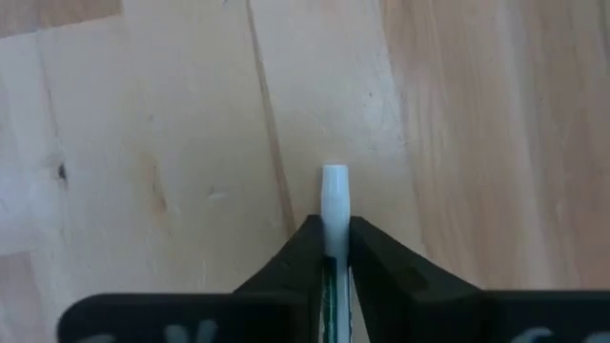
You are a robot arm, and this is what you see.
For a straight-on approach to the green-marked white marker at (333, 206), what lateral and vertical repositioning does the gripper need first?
0.1 in to the left; 0.3 in up
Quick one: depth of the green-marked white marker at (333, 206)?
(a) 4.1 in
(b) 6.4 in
a
